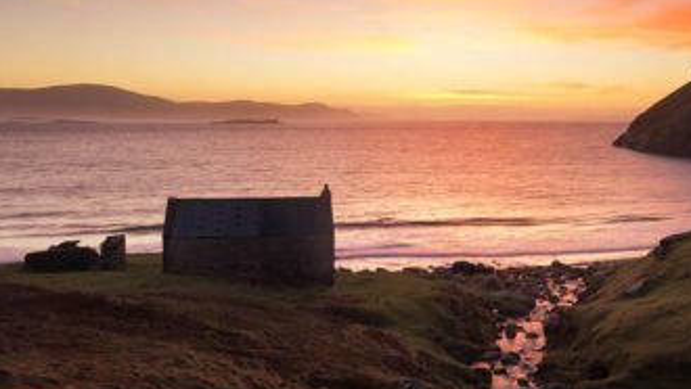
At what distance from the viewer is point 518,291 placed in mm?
60426

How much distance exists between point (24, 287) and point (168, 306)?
1000 cm

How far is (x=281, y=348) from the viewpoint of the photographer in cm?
3823

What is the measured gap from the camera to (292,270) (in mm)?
54026

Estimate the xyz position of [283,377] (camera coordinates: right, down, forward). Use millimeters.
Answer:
(-2443, 7857, 34298)

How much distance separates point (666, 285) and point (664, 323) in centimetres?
776

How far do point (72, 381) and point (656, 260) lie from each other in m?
39.8

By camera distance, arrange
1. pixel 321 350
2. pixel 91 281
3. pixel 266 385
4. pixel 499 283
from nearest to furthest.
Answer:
pixel 266 385, pixel 321 350, pixel 91 281, pixel 499 283

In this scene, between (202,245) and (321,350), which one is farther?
(202,245)

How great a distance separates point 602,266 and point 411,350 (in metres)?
32.8

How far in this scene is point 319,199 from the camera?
54453mm

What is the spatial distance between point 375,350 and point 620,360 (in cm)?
1236

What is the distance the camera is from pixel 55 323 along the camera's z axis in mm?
39748

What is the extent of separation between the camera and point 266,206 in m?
54.2

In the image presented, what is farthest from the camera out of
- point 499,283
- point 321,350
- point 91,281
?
point 499,283

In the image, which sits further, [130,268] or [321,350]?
[130,268]

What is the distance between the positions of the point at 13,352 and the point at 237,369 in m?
9.03

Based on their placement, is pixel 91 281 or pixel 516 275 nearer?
pixel 91 281

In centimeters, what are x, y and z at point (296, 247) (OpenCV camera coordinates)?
(-306, 364, 5385)

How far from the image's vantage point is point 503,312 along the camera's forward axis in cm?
5463

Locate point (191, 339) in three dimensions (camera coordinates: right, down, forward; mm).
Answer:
(-6970, 6834, 38236)

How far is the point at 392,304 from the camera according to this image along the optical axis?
4926 cm

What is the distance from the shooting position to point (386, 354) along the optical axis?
129ft
